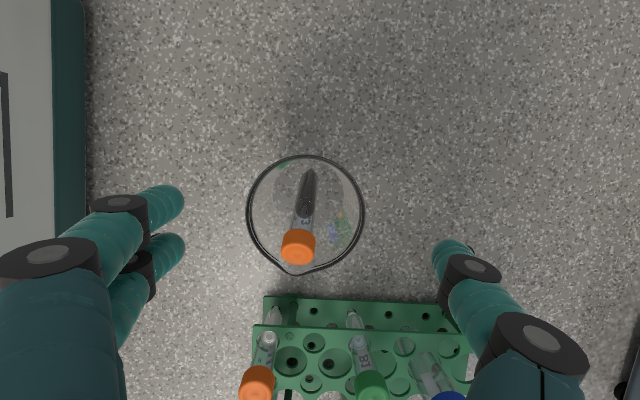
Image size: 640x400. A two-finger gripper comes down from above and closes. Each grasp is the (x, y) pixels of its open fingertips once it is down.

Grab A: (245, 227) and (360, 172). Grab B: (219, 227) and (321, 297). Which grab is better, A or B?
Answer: A

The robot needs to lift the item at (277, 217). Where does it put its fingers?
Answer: [[241, 200], [372, 214]]

